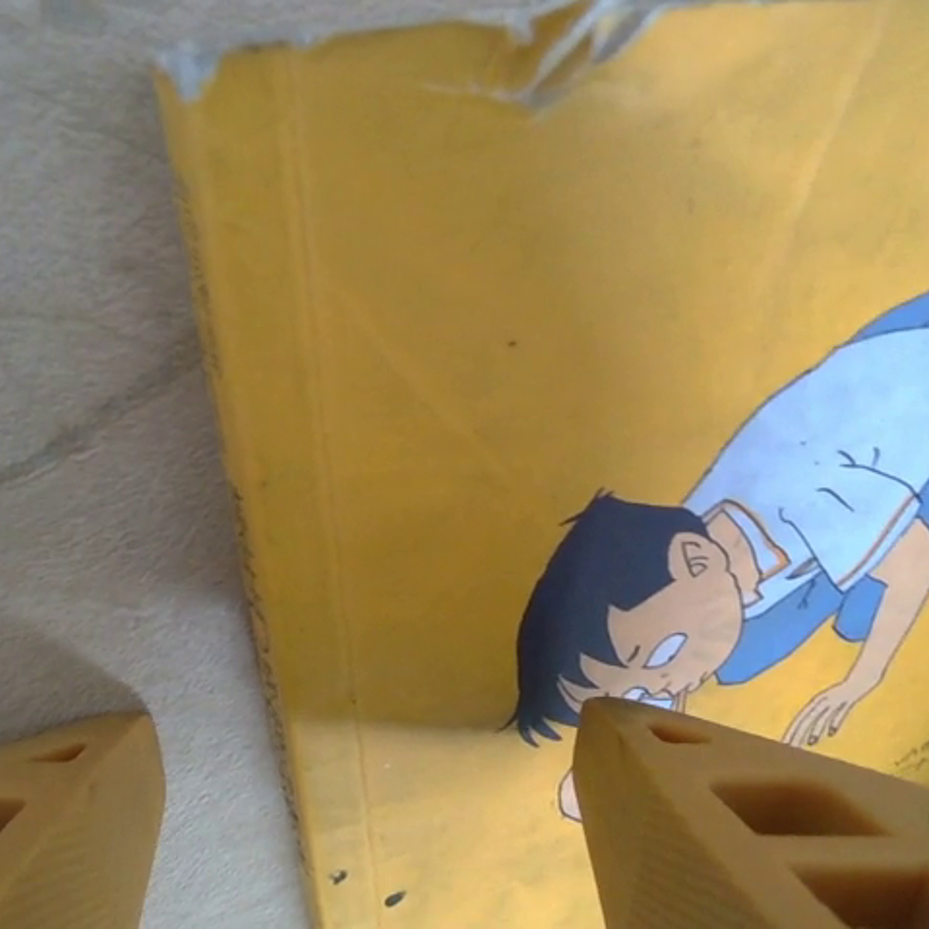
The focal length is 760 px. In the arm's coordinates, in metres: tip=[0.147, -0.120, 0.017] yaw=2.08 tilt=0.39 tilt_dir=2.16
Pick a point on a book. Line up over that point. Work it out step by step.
Book: pixel (591, 353)
Where the gripper would land: (359, 725)
Gap right in the image ≈ 0.027 m
Gap up in the image ≈ 0.046 m
Image right, in the arm's axes = (cos(yaw), sin(yaw)) = (cos(2.08), sin(2.08)) = (-0.487, 0.873)
Image up, in the arm's axes = (-sin(yaw), cos(yaw)) = (-0.873, -0.487)
Move = gap right * image right + gap up * image up = 0.027 * (-0.487, 0.873) + 0.046 * (-0.873, -0.487) = (-0.053, 0.001) m
Target = tip + move = (0.147, -0.120) + (-0.053, 0.001) = (0.094, -0.119) m
Distance to move = sqrt((-0.053)^2 + 0.001^2) = 0.053 m
Lined up already (within 0.02 m)? 0.053 >= 0.02, so no
